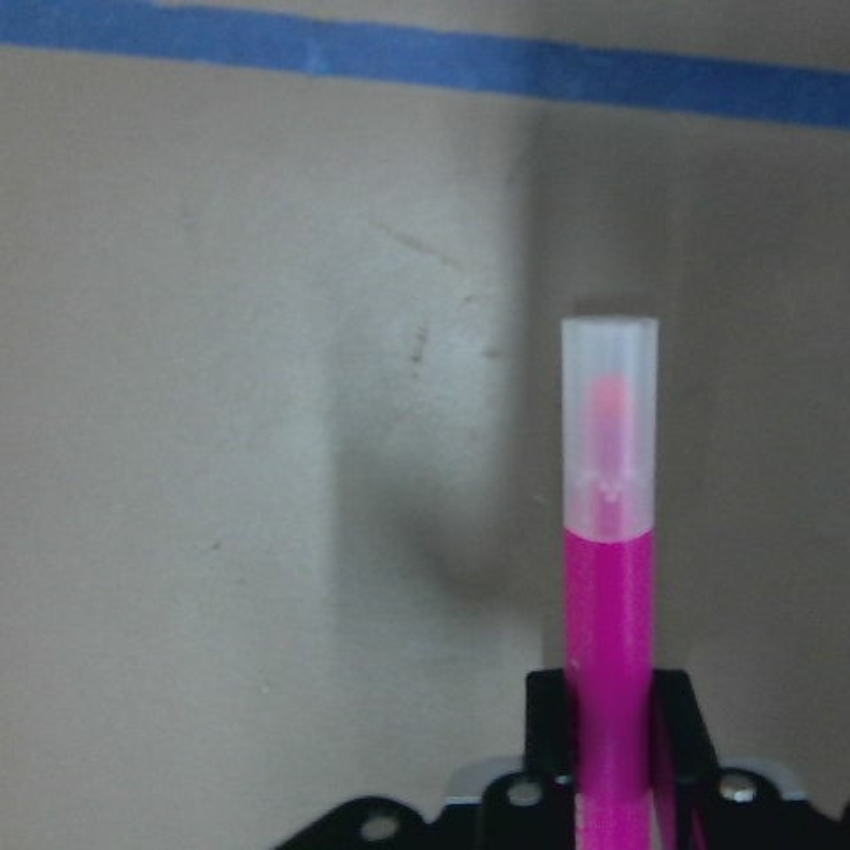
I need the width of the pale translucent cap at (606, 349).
1.6 centimeters
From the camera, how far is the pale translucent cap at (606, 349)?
13.7 centimeters
